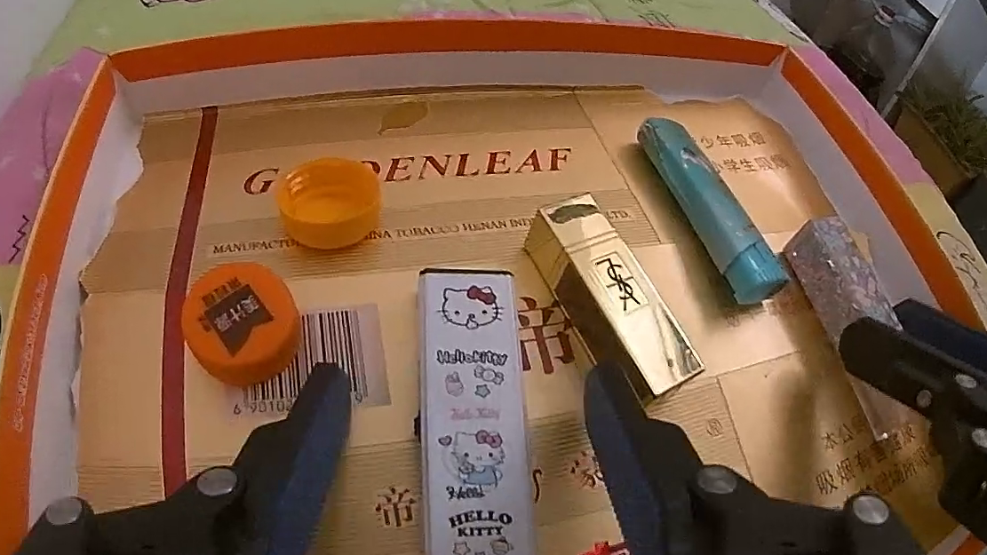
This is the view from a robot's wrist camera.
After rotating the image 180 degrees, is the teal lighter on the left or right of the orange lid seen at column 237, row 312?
left
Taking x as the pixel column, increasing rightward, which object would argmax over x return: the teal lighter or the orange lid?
the teal lighter
